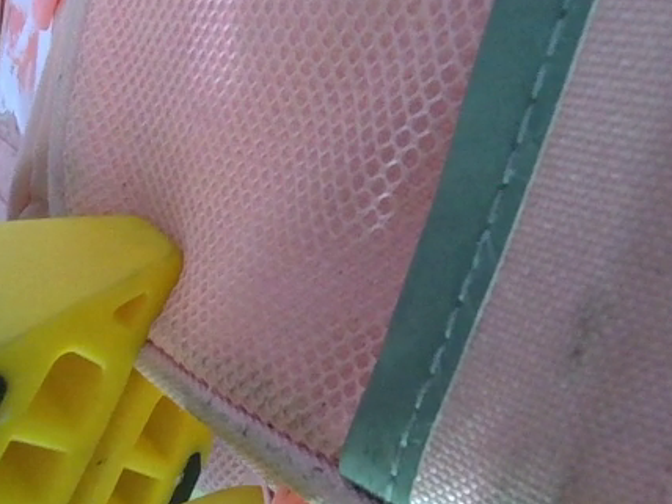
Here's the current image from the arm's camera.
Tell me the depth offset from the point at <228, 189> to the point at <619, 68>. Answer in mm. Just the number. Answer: -28
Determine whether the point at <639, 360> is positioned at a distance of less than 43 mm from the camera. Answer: no
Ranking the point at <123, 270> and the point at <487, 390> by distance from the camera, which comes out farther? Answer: point at <123, 270>
